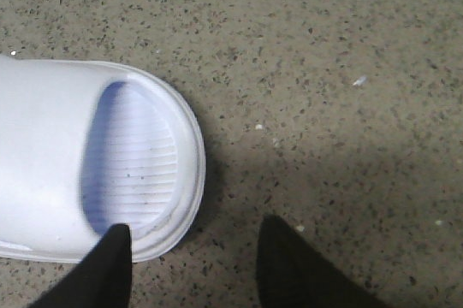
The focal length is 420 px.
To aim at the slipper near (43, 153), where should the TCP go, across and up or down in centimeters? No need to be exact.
6 to the left, then 0 up
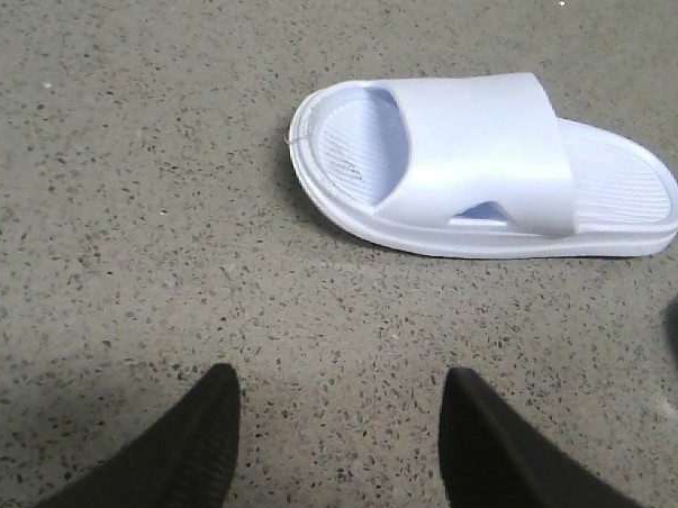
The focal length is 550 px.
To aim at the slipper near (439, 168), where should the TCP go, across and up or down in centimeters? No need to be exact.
4 to the right, then 2 up
